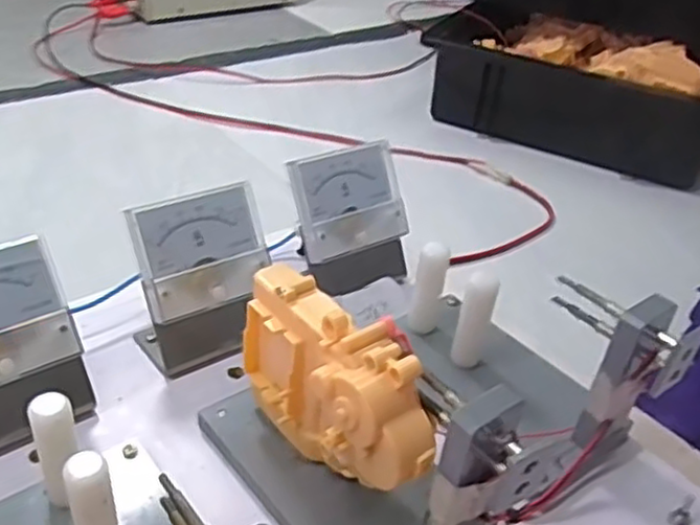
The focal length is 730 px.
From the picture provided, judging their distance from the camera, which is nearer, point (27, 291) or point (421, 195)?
point (27, 291)

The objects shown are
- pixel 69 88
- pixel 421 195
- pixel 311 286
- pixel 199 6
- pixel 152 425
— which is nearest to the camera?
pixel 311 286

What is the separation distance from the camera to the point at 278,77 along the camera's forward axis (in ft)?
2.850

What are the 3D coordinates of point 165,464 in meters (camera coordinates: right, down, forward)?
(-0.080, 0.088, 0.308)

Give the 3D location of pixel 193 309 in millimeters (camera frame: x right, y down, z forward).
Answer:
(-76, 23, 348)

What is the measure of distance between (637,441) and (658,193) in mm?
429

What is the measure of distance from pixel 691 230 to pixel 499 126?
8.68 inches

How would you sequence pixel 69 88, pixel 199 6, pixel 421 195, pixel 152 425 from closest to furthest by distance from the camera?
pixel 152 425
pixel 421 195
pixel 69 88
pixel 199 6

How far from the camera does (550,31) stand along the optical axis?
0.862 metres

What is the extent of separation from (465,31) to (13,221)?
0.530m

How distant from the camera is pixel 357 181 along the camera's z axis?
412mm

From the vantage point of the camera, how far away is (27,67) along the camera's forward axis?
833mm

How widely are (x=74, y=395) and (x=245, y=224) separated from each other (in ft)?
0.383

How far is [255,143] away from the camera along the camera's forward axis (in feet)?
2.409

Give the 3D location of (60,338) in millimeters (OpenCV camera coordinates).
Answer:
(-125, 33, 305)

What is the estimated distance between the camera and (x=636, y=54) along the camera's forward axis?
719mm

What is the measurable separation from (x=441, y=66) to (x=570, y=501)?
0.564m

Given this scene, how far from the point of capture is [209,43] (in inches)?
37.09

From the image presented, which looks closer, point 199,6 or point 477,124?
point 477,124

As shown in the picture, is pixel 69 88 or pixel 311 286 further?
pixel 69 88

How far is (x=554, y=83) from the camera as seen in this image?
0.743 m

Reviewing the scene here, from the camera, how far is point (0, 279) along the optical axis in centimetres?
29.7

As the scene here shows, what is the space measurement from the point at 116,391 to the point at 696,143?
0.632 m
